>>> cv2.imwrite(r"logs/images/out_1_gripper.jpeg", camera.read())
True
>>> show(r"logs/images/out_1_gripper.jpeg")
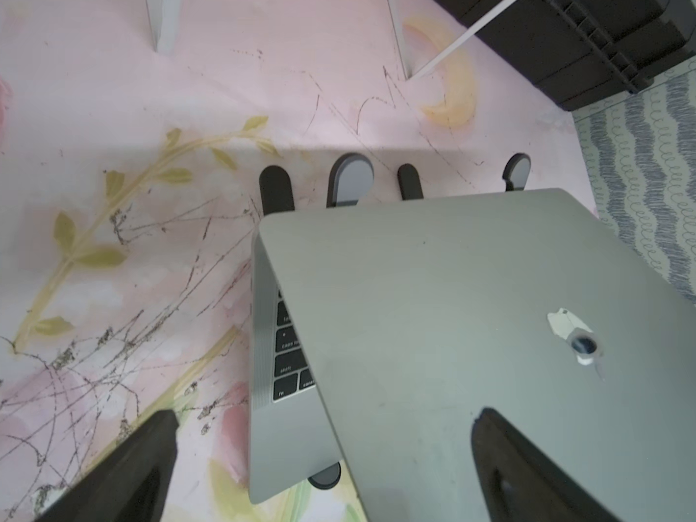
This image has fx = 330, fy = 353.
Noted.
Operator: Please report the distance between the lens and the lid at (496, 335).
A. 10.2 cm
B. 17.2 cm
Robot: B. 17.2 cm
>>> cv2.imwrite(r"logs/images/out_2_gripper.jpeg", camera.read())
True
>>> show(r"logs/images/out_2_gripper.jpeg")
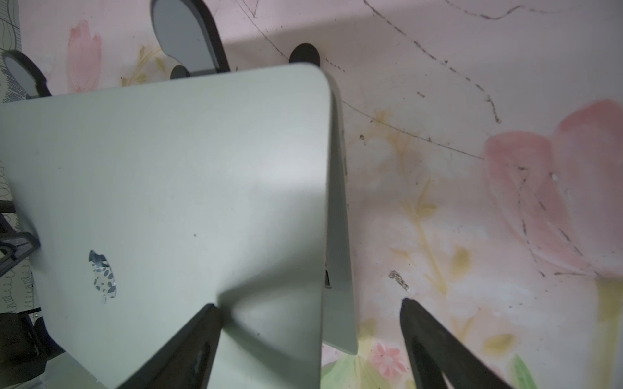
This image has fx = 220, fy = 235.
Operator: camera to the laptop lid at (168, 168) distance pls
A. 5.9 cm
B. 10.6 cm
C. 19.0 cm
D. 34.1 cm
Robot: B. 10.6 cm
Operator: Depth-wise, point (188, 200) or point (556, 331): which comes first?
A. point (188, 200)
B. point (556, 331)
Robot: A. point (188, 200)
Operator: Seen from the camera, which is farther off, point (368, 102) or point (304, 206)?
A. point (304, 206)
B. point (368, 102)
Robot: B. point (368, 102)
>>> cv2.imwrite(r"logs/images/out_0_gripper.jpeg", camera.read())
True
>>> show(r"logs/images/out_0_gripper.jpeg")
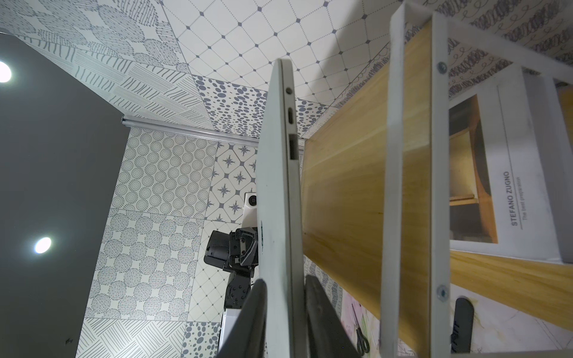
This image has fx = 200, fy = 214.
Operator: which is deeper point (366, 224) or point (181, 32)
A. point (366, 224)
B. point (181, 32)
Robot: B. point (181, 32)
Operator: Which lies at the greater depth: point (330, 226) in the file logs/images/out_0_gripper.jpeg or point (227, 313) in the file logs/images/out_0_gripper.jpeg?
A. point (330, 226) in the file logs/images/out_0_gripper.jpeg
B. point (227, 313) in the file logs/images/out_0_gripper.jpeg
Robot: B. point (227, 313) in the file logs/images/out_0_gripper.jpeg
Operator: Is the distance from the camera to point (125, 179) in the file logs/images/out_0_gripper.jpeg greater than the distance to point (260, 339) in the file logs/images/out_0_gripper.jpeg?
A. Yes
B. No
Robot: A. Yes
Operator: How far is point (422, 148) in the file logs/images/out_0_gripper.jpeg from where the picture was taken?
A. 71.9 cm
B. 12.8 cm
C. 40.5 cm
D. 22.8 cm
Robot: B. 12.8 cm
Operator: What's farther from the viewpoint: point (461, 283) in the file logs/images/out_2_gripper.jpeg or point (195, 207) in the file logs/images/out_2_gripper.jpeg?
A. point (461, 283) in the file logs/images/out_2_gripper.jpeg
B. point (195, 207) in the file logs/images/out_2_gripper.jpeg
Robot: A. point (461, 283) in the file logs/images/out_2_gripper.jpeg
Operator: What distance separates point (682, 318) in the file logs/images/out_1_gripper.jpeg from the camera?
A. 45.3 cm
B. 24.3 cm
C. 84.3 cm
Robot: B. 24.3 cm
